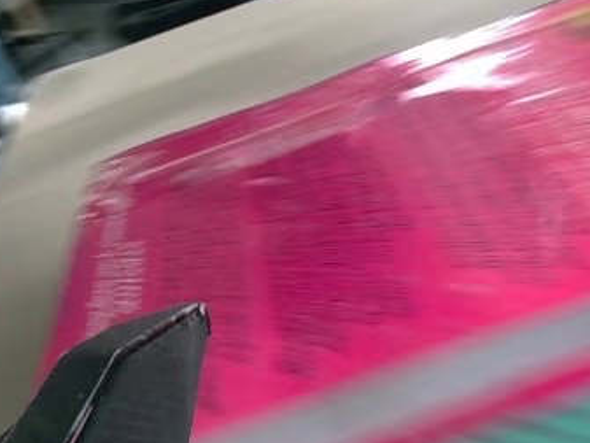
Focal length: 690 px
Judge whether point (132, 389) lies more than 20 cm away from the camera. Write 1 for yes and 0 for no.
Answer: 0
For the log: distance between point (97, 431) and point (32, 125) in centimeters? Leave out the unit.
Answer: 55.0
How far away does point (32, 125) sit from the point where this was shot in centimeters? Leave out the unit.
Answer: 57.8
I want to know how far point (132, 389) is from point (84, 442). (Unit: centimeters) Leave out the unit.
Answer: 1.1
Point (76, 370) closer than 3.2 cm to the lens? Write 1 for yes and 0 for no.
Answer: 0
